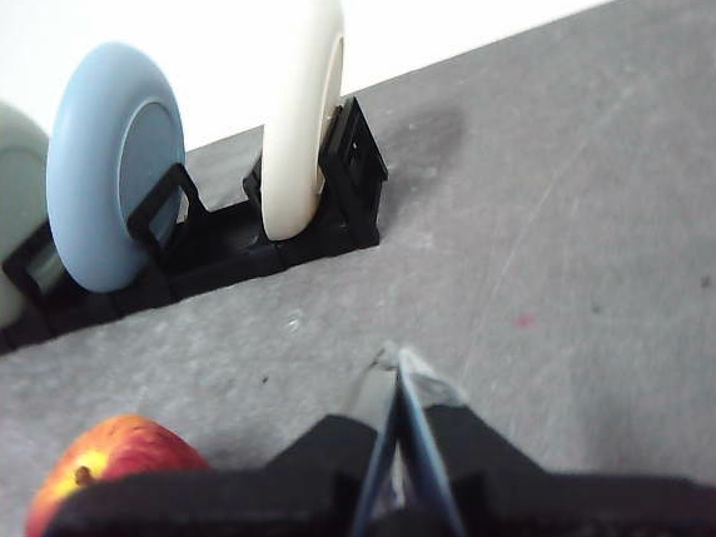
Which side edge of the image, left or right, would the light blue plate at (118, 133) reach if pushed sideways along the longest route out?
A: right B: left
A
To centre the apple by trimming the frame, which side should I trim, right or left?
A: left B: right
B
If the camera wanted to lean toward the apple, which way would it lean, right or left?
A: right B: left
B
